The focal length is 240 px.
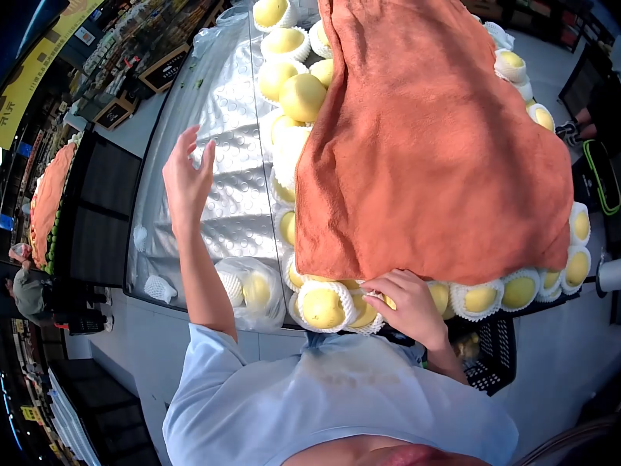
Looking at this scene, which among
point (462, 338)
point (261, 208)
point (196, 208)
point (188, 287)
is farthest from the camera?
point (462, 338)

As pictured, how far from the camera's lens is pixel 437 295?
34.7 centimetres

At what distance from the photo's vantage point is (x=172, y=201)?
275mm

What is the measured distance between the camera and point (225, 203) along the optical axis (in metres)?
0.562

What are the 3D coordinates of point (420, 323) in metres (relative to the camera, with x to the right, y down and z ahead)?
(0.159, 0.133, 0.304)

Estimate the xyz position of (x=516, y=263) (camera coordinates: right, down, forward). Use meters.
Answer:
(0.367, 0.059, 0.303)

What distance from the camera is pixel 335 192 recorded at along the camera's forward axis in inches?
13.63

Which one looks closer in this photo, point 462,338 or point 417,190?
point 417,190

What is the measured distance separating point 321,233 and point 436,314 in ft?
0.734

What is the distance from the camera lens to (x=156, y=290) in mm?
654

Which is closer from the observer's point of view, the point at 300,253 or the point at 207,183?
the point at 207,183

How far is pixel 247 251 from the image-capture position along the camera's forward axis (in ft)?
1.888

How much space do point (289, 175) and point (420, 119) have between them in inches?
8.56

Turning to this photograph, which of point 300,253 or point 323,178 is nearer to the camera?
point 323,178

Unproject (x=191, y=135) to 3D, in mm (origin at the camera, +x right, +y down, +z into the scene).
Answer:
(-176, -142, 299)

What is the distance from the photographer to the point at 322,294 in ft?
1.296

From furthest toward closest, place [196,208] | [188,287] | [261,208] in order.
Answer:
[261,208] > [188,287] > [196,208]

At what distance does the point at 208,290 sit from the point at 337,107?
0.339 meters

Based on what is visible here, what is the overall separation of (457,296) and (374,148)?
11.44 inches

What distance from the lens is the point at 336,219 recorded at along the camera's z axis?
356mm

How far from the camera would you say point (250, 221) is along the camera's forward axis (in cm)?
56.0

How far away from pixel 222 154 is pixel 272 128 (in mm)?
199

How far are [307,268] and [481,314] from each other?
0.349 metres
